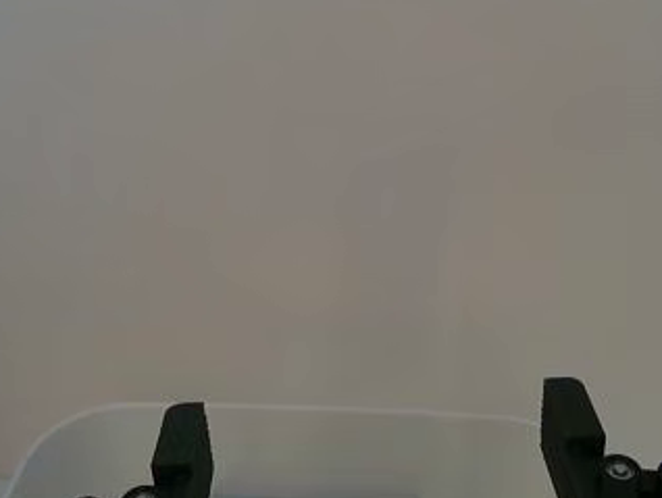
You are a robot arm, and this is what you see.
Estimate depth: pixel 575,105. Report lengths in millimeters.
Depth: 307 mm.
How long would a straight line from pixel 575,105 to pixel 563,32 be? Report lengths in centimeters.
approx 3 cm
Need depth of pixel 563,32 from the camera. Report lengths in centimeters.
29 cm.
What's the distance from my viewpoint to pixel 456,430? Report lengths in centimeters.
About 31 cm from the camera.
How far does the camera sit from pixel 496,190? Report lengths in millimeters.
Roughly 329 mm.
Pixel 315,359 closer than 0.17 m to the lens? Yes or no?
no
